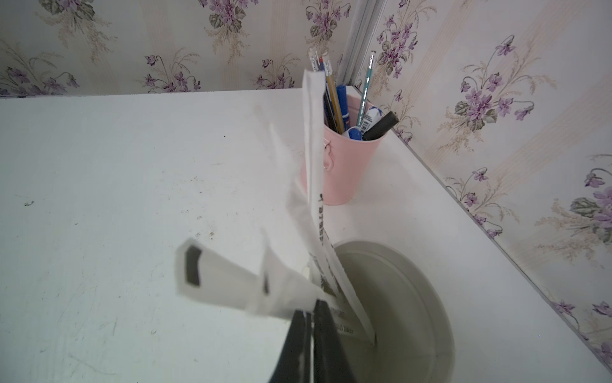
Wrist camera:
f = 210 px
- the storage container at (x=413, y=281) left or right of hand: Right.
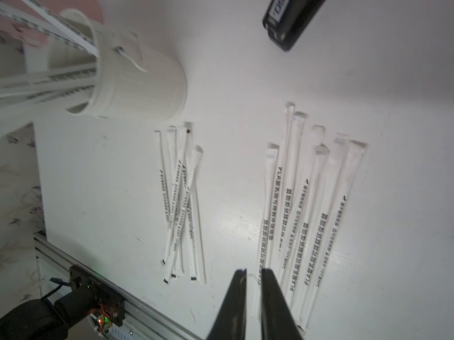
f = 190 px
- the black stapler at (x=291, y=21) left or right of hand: Right.
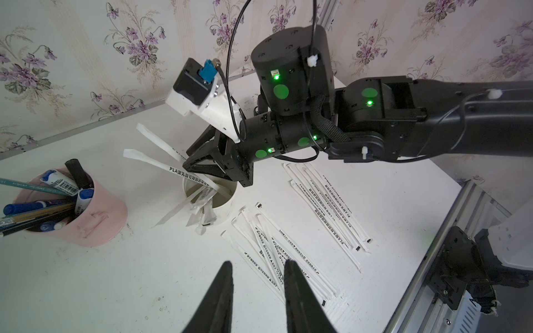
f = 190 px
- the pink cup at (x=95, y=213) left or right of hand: Left.
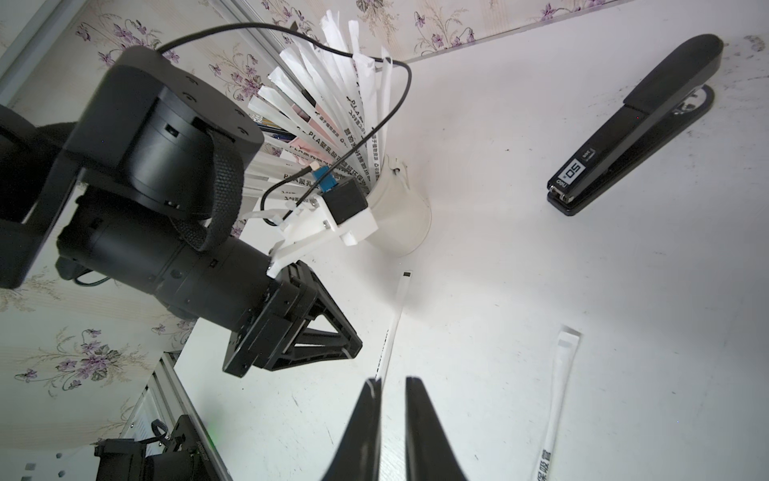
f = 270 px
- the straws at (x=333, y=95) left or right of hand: Left.
